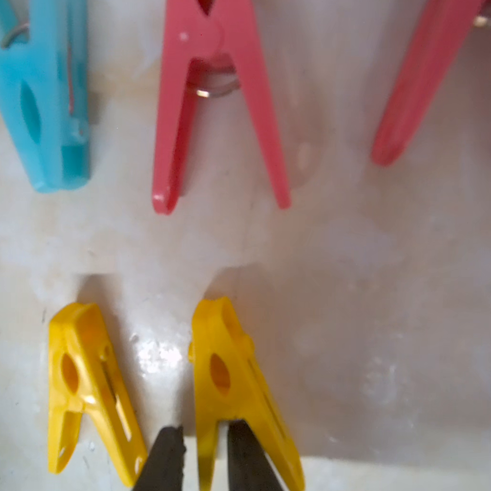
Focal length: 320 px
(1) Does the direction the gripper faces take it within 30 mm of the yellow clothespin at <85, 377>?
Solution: No.
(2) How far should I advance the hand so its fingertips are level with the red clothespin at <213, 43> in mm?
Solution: Measured along the approach axis, the fingertips are short of the red clothespin at <213, 43> by 7 mm.
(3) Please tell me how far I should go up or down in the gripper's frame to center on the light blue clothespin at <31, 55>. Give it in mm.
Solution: The up/down move of the end effector in its own frame that lines it up with the light blue clothespin at <31, 55> is 95 mm up.
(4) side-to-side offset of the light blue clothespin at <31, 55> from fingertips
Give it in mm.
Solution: The lateral offset of the light blue clothespin at <31, 55> from the gripper fingertips is 35 mm left.
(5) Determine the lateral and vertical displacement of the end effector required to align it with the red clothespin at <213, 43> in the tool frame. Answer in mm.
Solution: The sideways and vertical offset from the gripper's axis to the red clothespin at <213, 43> is 2 mm right and 96 mm up.
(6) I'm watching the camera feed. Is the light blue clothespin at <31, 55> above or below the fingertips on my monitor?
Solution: The light blue clothespin at <31, 55> appears above the fingertips in the picture.
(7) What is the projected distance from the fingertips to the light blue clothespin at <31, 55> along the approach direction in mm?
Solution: Ignoring sideways offset, the light blue clothespin at <31, 55> is ahead of the fingertips along the approach axis by 14 mm.
